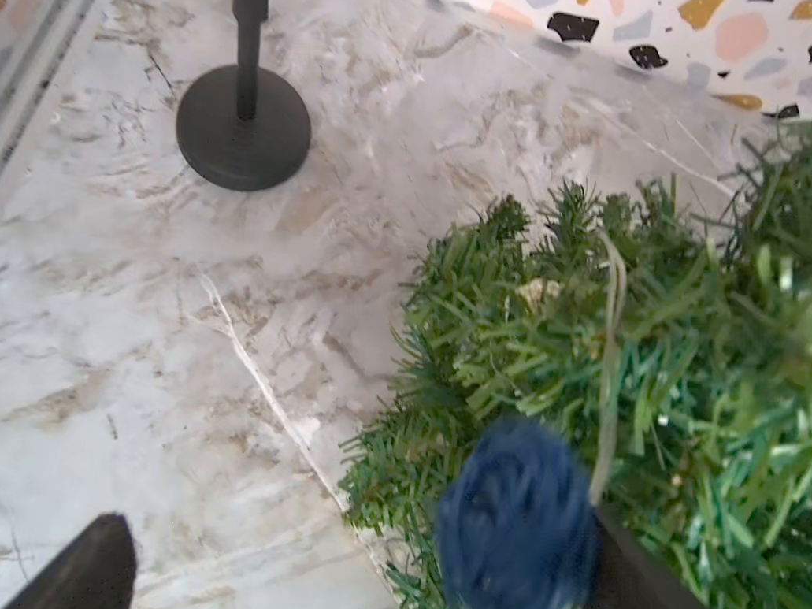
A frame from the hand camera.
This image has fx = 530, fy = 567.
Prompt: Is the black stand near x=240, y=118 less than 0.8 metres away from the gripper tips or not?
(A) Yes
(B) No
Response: (A) Yes

